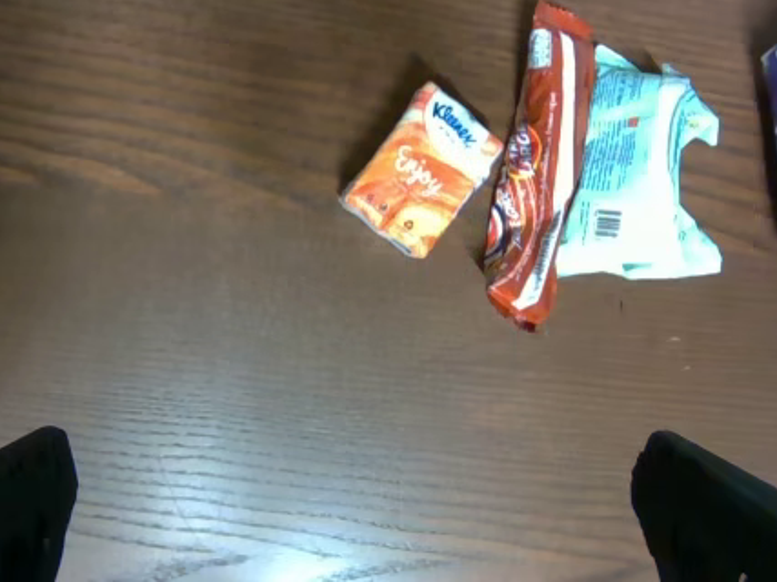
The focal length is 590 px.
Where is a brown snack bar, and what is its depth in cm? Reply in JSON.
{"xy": [546, 144], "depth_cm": 29.7}
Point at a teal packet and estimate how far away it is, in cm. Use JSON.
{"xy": [634, 237], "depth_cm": 29.4}
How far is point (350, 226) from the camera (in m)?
0.314
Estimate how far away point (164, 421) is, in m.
0.300
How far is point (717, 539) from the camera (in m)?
0.075
